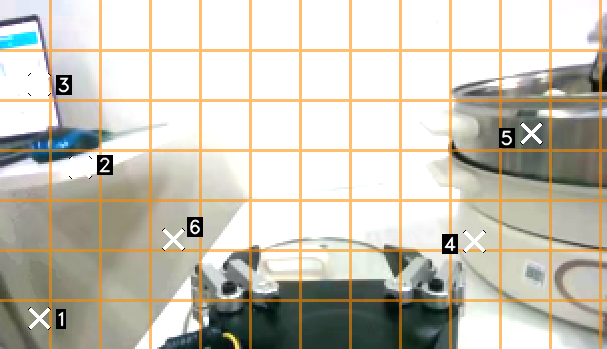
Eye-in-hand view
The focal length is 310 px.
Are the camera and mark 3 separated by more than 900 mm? no
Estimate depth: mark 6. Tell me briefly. Maybe 808 mm.
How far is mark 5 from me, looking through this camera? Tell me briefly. 262 mm or so.
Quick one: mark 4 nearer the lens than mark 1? yes
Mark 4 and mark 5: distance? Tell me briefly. roughly 150 mm
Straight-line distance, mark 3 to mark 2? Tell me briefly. The distance is about 446 mm.
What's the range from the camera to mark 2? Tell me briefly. Mark 2 sits about 348 mm away.
